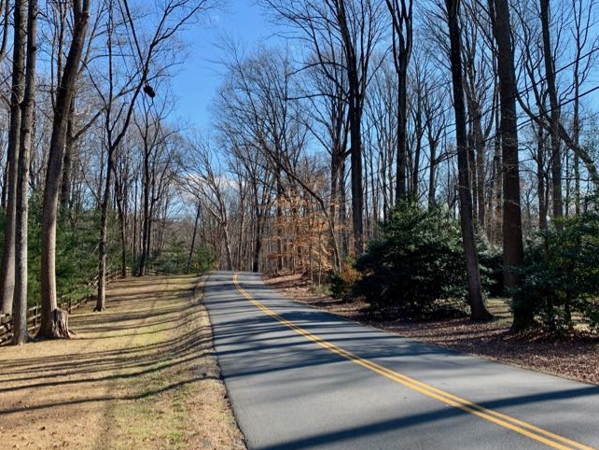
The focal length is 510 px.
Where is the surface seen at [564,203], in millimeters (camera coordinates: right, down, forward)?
(6776, -562, 12917)

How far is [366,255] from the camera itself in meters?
20.1

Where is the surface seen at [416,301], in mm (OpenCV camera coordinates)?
(4288, 2781, 18594)

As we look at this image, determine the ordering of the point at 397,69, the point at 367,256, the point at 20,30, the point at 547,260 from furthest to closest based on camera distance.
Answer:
the point at 397,69 → the point at 367,256 → the point at 20,30 → the point at 547,260

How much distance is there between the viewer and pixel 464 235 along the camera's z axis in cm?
1663

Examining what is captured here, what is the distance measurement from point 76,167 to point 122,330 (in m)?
26.6

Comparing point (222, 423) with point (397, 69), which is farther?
point (397, 69)

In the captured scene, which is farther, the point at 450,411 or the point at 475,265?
the point at 475,265

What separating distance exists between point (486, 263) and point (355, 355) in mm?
12250

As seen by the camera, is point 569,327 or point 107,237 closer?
point 569,327

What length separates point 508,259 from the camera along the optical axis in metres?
15.6

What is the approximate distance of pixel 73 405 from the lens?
8.03 meters

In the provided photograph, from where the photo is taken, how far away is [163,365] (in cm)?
1117

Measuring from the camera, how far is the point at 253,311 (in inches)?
828

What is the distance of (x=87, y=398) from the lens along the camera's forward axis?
27.6 feet

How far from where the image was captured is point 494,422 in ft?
19.1

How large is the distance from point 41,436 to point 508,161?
48.1 feet

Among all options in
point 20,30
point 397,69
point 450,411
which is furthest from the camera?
point 397,69

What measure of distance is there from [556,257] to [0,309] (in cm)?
1698

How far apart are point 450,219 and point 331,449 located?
15.6 metres

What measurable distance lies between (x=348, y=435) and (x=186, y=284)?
3603 centimetres

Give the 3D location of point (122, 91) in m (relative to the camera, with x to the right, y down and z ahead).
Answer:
(-8.54, -6.47, 24.61)

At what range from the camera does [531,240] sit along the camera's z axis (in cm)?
1802
